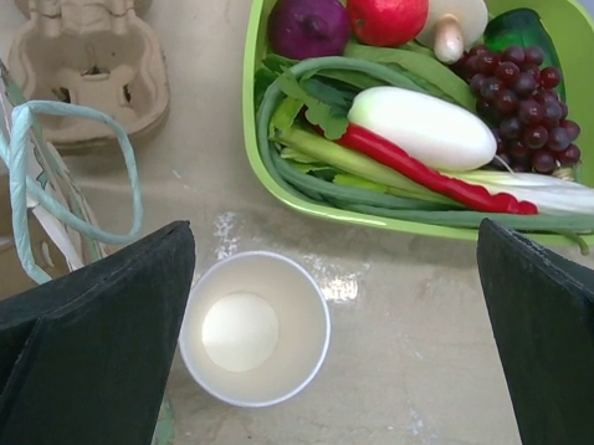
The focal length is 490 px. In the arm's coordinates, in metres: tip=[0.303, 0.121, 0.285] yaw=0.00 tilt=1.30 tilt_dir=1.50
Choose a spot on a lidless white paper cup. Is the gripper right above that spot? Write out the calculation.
Lidless white paper cup: at (255, 327)
Where the gripper would land: (255, 326)
Offset right in the image ≈ 0.000 m
Offset up in the image ≈ -0.001 m
Image right, in the arm's axes = (cos(yaw), sin(yaw)) = (cos(0.00), sin(0.00)) = (1.000, 0.000)
Image up, in the arm's axes = (-sin(yaw), cos(yaw)) = (0.000, 1.000)
Move = offset right × image right + offset up × image up = 0.000 × (1.000, 0.000) + (-0.001) × (0.000, 1.000) = (0.000, -0.001) m
New position = tip + move = (0.303, 0.121) + (0.000, -0.001) = (0.303, 0.120) m
Distance to move = √(0.000² + (-0.001)²) = 0.001 m
Lined up (within 0.02 m)? 0.001 < 0.02, so yes
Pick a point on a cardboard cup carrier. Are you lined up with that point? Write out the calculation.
Cardboard cup carrier: at (81, 4)
Where the gripper would land: (255, 326)
Offset right in the image ≈ -0.153 m
Offset up in the image ≈ 0.217 m
Image right, in the arm's axes = (cos(yaw), sin(yaw)) = (cos(0.00), sin(0.00)) = (1.000, 0.000)
Image up, in the arm's axes = (-sin(yaw), cos(yaw)) = (0.000, 1.000)
Move = offset right × image right + offset up × image up = -0.153 × (1.000, 0.000) + 0.217 × (0.000, 1.000) = (-0.153, 0.217) m
New position = tip + move = (0.303, 0.121) + (-0.153, 0.217) = (0.150, 0.338) m
Distance to move = √((-0.153)² + 0.217²) = 0.266 m
Lined up (within 0.02 m)? 0.266 ≥ 0.02, so no
